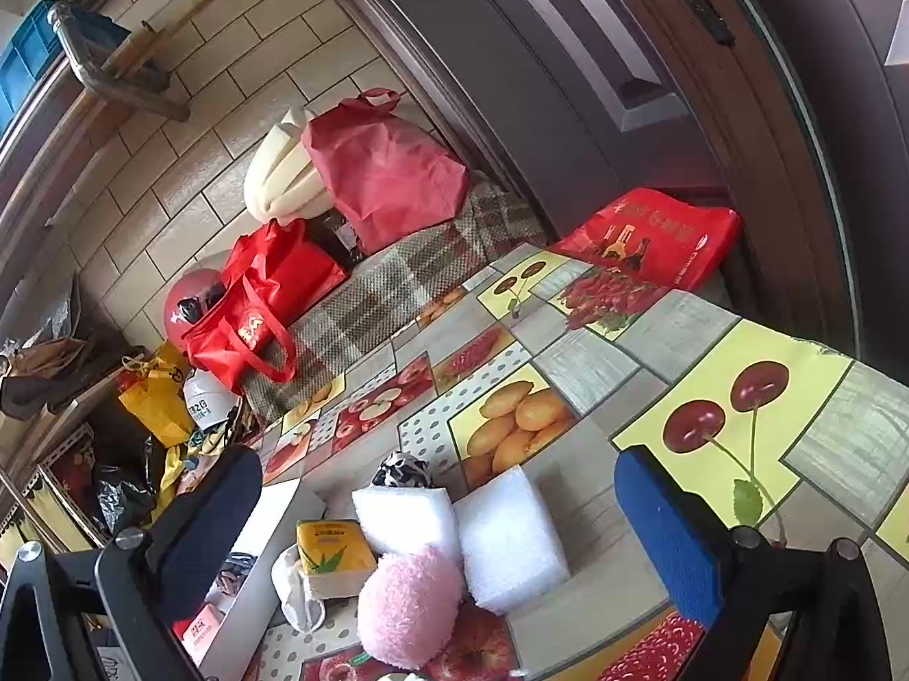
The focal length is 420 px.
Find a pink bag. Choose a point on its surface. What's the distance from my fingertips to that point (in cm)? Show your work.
Where the fingertips would meet: at (442, 440), depth: about 12.9 cm
Pink bag: at (394, 183), depth: about 77.2 cm
Ahead = object depth - fingertip depth = 77.2 - 12.9 = 64.3 cm
Right of the fingertips: about -8.5 cm
Down from the fingertips: about -30.5 cm
Straight-line distance = sqrt(ahead^2 + right^2 + down^2) = sqrt(64.3^2 + (-8.5)^2 + (-30.5)^2) = 71.7 cm
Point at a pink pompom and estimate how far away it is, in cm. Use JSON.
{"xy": [409, 601], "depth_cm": 18.3}
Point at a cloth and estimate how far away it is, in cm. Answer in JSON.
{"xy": [391, 285], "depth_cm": 84.2}
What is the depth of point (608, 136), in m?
0.709
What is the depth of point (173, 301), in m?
0.940
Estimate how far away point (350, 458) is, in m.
0.462
